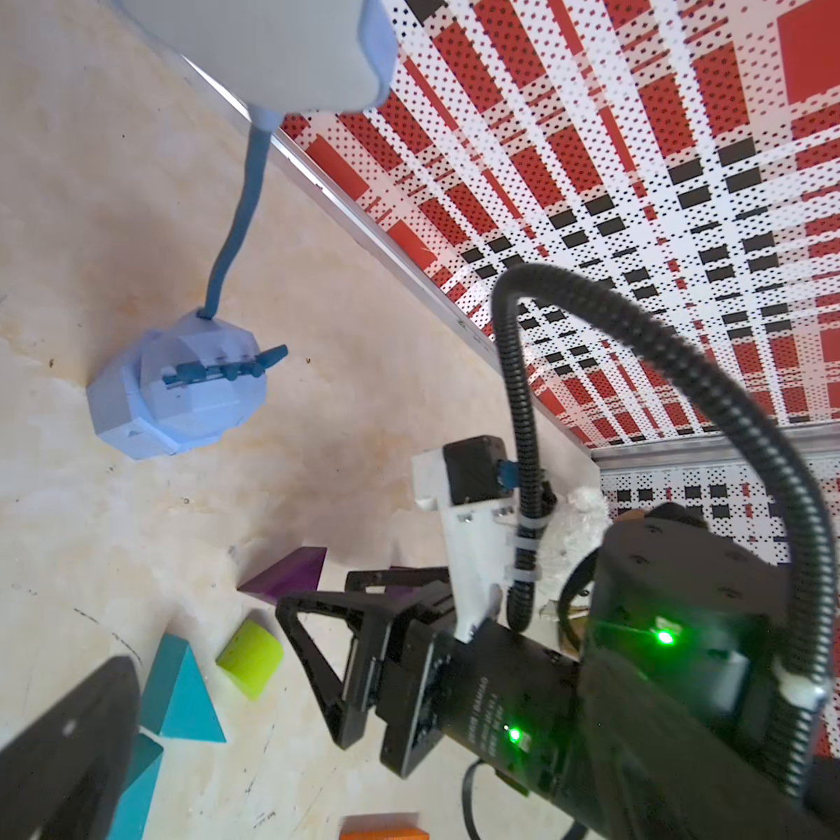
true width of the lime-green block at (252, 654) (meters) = 0.032
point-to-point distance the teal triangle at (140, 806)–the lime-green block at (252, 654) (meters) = 0.085
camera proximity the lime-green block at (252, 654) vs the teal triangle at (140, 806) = teal triangle
